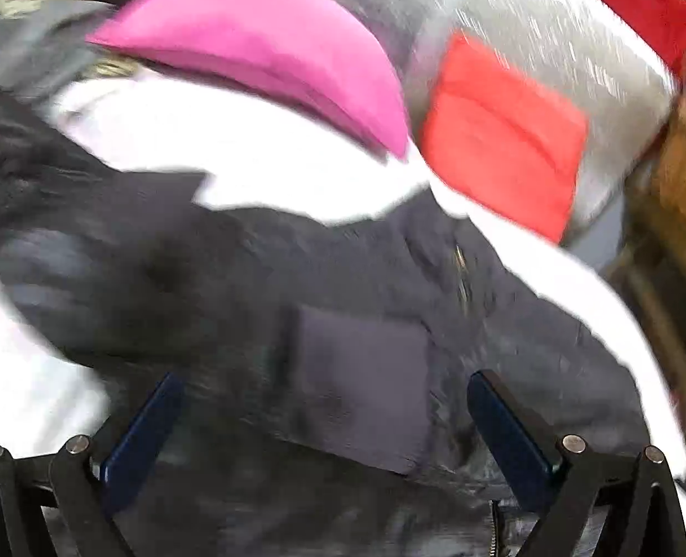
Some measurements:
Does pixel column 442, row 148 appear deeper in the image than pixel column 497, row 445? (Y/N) Y
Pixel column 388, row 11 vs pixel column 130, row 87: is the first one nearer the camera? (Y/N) N
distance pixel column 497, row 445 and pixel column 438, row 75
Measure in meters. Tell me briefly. It comes to 0.695 meters.
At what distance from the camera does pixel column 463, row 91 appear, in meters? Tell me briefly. Depth: 0.550 meters.
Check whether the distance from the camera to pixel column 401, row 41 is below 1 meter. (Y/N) Y
